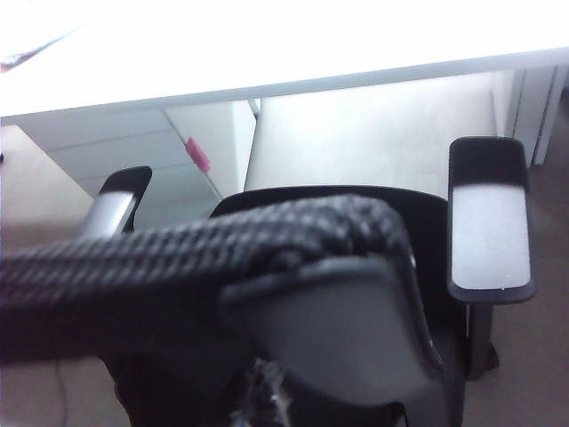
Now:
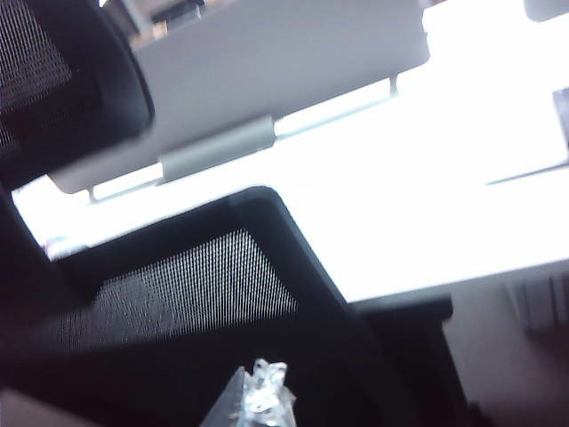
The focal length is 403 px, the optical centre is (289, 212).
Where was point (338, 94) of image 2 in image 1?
out of view
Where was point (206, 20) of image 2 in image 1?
out of view
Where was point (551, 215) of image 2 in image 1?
out of view
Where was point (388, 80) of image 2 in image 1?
out of view
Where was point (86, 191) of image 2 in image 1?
out of view
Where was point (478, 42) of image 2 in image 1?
out of view
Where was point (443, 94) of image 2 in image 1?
out of view
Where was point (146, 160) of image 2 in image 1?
out of view
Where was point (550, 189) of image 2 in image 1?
out of view
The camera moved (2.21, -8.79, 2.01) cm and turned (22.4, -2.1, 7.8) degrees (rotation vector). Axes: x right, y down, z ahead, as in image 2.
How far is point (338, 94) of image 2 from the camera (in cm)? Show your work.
Same point in image 1: out of view, so can't triangulate
Depth: about 104.6 cm
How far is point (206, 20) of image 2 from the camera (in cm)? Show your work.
Same point in image 1: out of view, so can't triangulate
Depth: about 96.5 cm
